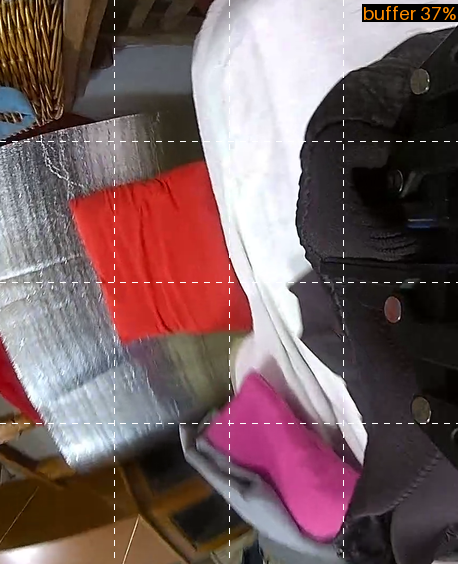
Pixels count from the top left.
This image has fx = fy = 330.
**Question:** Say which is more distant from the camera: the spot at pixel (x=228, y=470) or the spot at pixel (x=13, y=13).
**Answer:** The spot at pixel (x=228, y=470).

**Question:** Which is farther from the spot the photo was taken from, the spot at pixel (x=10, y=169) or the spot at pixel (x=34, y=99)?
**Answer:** The spot at pixel (x=10, y=169).

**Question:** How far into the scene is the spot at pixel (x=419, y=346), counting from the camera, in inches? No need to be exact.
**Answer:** 3 in.

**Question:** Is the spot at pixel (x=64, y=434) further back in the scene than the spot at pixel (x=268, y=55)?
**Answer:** Yes.

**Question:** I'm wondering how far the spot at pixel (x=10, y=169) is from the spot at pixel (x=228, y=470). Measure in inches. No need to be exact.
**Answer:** 32 in.

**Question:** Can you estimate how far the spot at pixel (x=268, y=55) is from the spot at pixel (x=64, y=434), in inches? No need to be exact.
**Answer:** 41 in.

